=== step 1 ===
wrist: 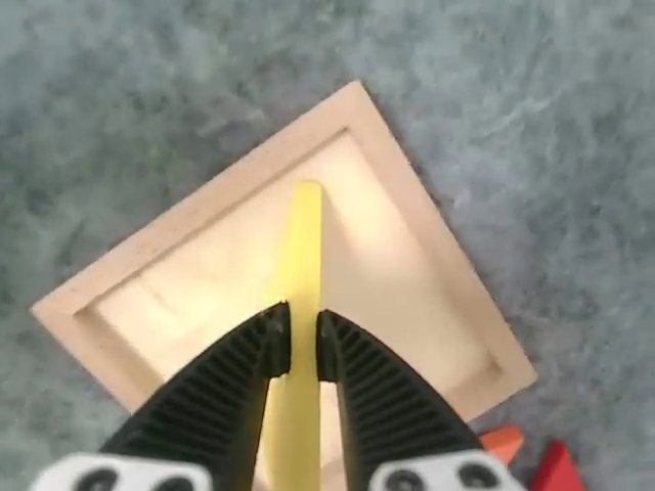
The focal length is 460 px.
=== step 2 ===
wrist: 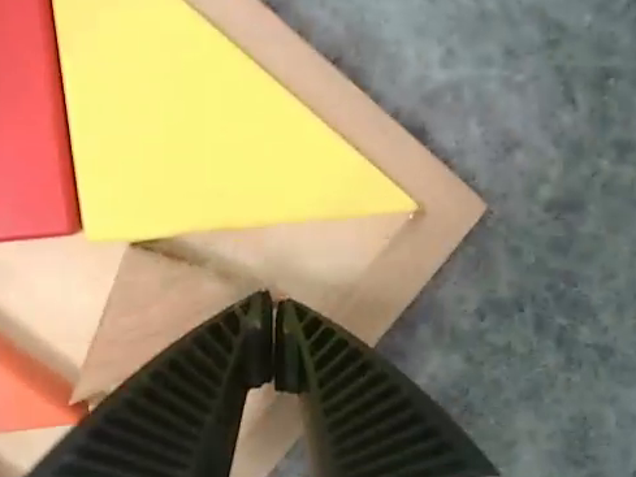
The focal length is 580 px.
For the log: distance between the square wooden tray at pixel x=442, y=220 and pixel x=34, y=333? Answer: 3 inches.
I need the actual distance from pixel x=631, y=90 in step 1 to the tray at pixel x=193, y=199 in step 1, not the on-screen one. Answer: 5 inches.
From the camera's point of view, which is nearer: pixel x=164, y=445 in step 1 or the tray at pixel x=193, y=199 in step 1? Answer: Pixel x=164, y=445 in step 1.
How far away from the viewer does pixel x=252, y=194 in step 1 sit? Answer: 5 inches.
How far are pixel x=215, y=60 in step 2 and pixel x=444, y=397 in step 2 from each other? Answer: 4 inches.
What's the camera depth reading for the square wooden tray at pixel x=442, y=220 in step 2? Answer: 5 inches.
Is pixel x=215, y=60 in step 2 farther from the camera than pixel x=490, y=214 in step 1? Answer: No.
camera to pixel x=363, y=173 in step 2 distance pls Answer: 5 inches.
